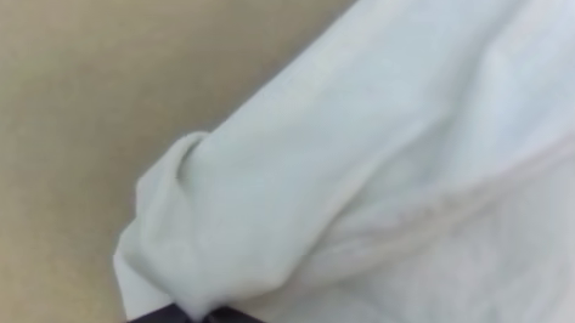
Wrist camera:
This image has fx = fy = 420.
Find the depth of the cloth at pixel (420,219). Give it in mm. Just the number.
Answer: 130
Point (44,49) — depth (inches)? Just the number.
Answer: 5.9
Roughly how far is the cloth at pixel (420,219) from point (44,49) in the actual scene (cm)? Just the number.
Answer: 15.9
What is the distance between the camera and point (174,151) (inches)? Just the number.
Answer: 5.4
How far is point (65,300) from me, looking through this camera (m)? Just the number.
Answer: 0.148
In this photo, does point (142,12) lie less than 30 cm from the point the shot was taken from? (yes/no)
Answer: yes
